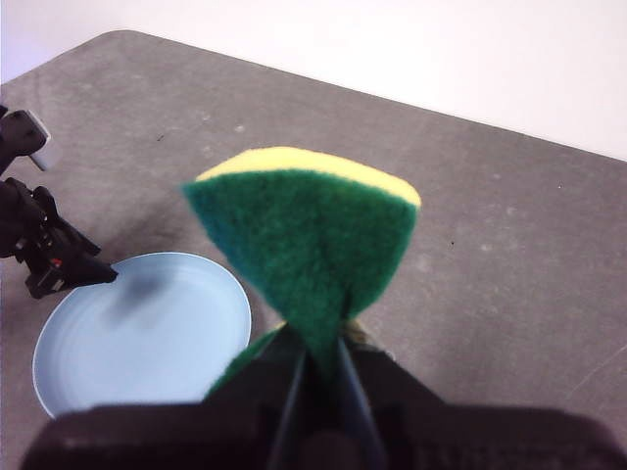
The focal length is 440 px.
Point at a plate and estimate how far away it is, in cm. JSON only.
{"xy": [148, 334], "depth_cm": 45.0}
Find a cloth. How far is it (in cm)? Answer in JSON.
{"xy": [309, 240], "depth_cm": 10.6}
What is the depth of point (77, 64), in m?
0.830
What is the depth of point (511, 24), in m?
0.631
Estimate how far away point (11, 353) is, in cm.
43.5
